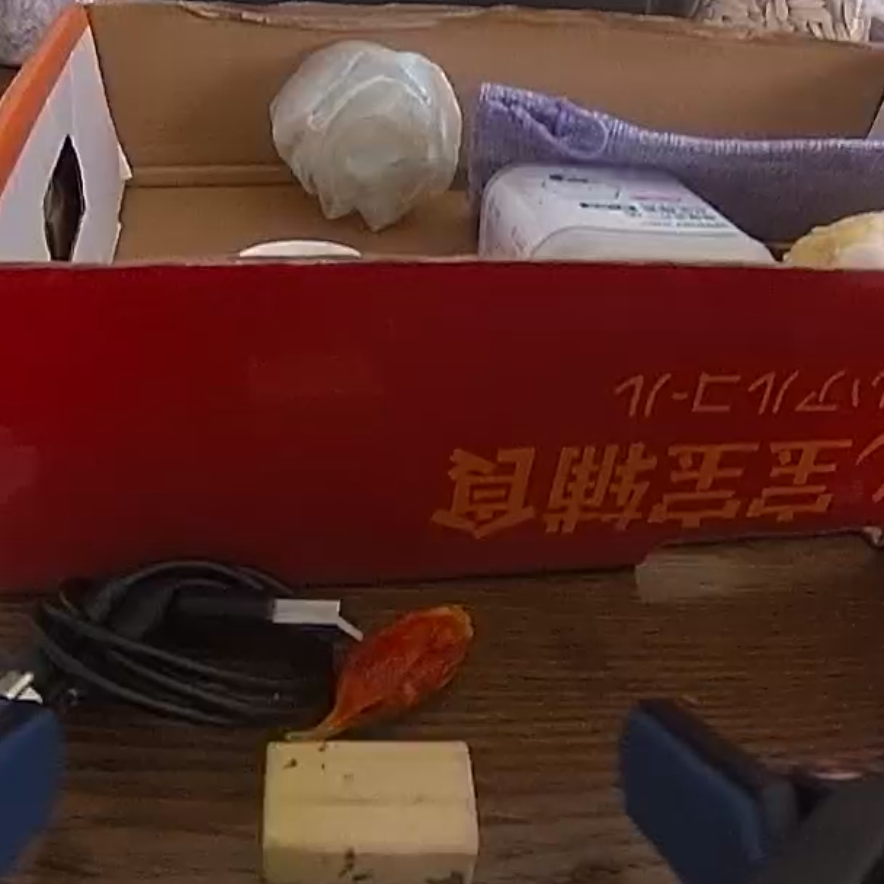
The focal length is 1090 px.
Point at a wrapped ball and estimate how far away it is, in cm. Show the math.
Position in the image: (368, 133)
Edge pixels: (295, 178), (446, 77)
Size in the image = sqrt((446 - 295)^2 + (178 - 77)^2) = 182 px
Real size: about 5.8 cm
Depth = focal length * real size / size in the image = 1090 * 5.8 / 182 = 34.7 cm
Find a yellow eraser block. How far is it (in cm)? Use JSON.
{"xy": [368, 794], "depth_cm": 15.3}
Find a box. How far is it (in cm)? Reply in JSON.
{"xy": [495, 436], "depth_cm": 18.9}
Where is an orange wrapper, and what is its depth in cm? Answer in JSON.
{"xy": [400, 665], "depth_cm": 17.9}
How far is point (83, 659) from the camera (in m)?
0.172
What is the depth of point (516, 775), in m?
0.172
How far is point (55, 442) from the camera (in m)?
0.180
